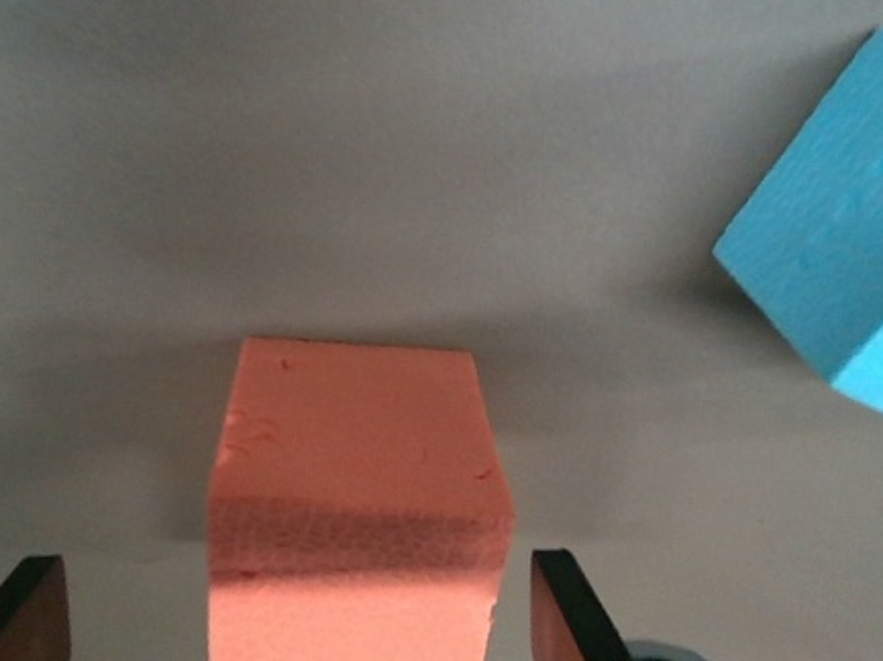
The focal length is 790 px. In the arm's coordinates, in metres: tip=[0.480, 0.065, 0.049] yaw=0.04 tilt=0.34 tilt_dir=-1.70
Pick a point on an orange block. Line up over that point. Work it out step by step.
Orange block: at (359, 498)
Where the gripper would land: (301, 559)
Offset right in the picture: about 0.012 m
Offset up in the picture: about 0.019 m
Picture right, in the arm's axes = (cos(yaw), sin(yaw)) = (cos(0.04), sin(0.04)) = (0.999, 0.040)
Picture up, in the arm's axes = (-sin(yaw), cos(yaw)) = (-0.040, 0.999)
Move = offset right * picture right + offset up * picture up = 0.012 * (0.999, 0.040) + 0.019 * (-0.040, 0.999) = (0.011, 0.019) m
Goal = tip + move = (0.480, 0.065) + (0.011, 0.019) = (0.491, 0.084) m
Length of the move = sqrt(0.011^2 + 0.019^2) = 0.022 m
Lined up already (within 0.02 m)? 0.022 >= 0.02, so no
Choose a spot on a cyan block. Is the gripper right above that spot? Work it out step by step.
Cyan block: at (863, 243)
Where the gripper would land: (301, 559)
Offset right in the picture: about 0.106 m
Offset up in the picture: about 0.066 m
Picture right, in the arm's axes = (cos(yaw), sin(yaw)) = (cos(0.04), sin(0.04)) = (0.999, 0.040)
Picture up, in the arm's axes = (-sin(yaw), cos(yaw)) = (-0.040, 0.999)
Move = offset right * picture right + offset up * picture up = 0.106 * (0.999, 0.040) + 0.066 * (-0.040, 0.999) = (0.103, 0.070) m
Goal = tip + move = (0.480, 0.065) + (0.103, 0.070) = (0.583, 0.135) m
Length of the move = sqrt(0.103^2 + 0.070^2) = 0.125 m
Lined up (within 0.02 m)? 0.125 >= 0.02, so no
